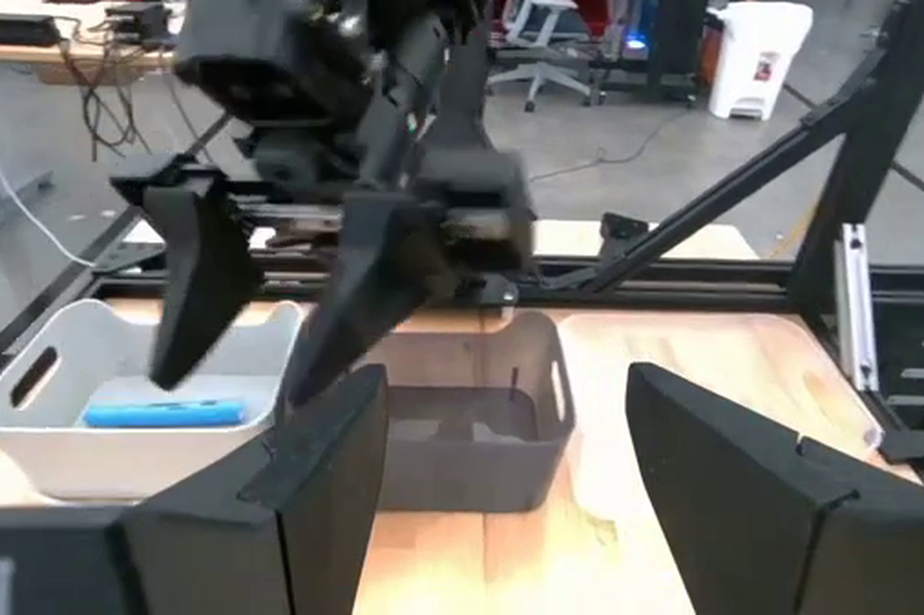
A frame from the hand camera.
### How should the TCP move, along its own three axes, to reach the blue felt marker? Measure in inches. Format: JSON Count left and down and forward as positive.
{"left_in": 8.8, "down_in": 7.4, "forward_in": 11.7}

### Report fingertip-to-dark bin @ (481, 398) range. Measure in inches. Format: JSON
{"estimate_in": 15.9}

